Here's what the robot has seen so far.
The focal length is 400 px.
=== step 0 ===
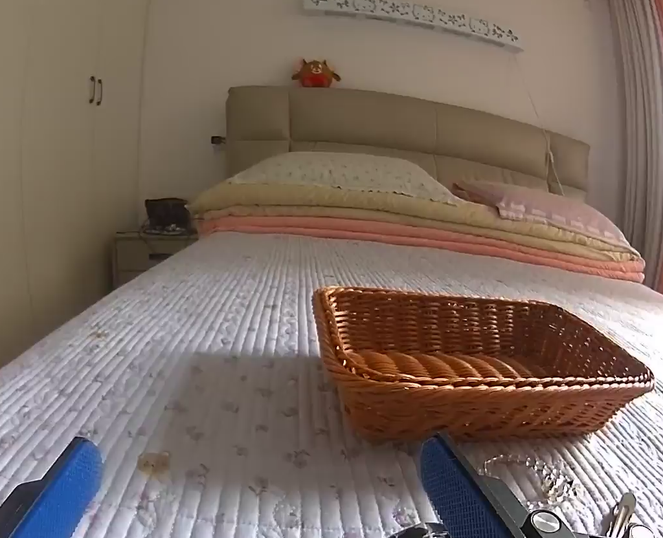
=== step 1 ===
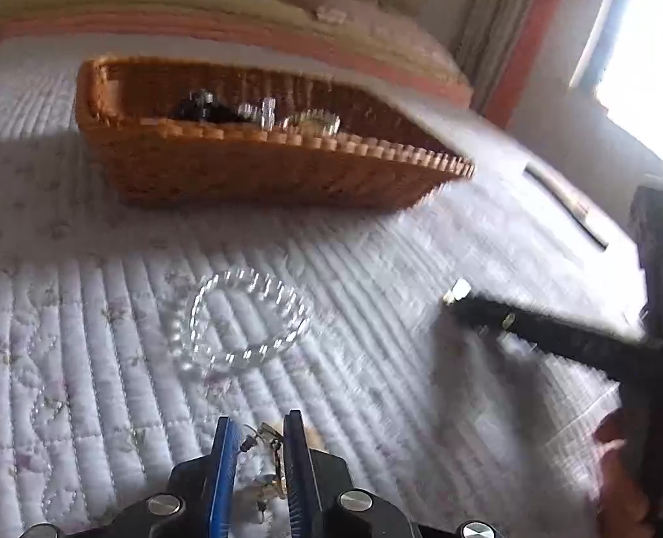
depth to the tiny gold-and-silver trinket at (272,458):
0.126 metres
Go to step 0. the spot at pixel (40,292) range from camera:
1.114 metres
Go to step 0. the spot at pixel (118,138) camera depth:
1.627 metres
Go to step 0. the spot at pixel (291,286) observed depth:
0.622 metres
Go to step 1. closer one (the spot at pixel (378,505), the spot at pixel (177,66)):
the spot at pixel (378,505)
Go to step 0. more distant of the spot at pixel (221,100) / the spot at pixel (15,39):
the spot at pixel (221,100)
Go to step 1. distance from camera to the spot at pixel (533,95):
1.885 metres
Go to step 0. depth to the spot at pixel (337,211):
1.236 metres
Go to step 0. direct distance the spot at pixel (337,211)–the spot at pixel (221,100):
1.057 metres
